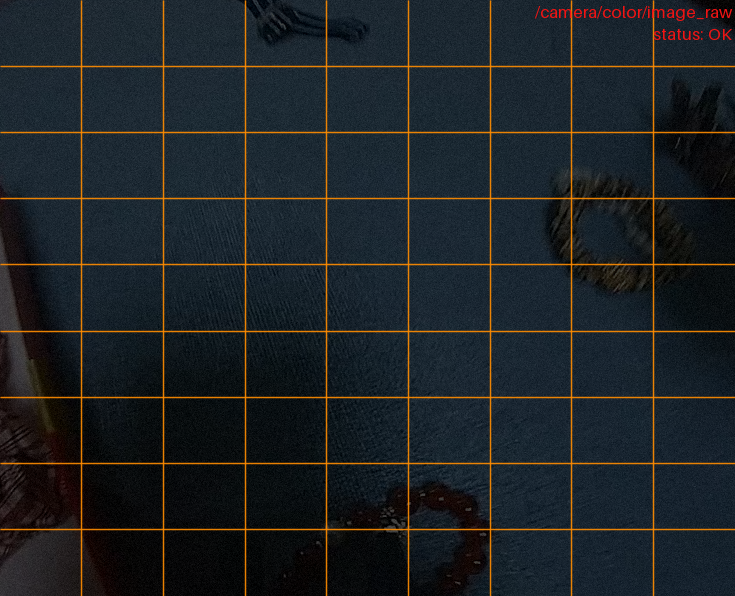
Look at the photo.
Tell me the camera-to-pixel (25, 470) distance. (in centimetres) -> Approximately 11.0 centimeters.
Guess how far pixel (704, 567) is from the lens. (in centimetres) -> Approximately 13.2 centimeters.
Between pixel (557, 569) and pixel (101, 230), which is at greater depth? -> Pixel (101, 230).
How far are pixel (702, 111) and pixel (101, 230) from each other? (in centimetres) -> Approximately 29.7 centimeters.
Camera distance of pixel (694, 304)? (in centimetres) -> Approximately 19.6 centimeters.
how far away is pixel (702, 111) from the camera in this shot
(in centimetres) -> Approximately 23.3 centimeters.
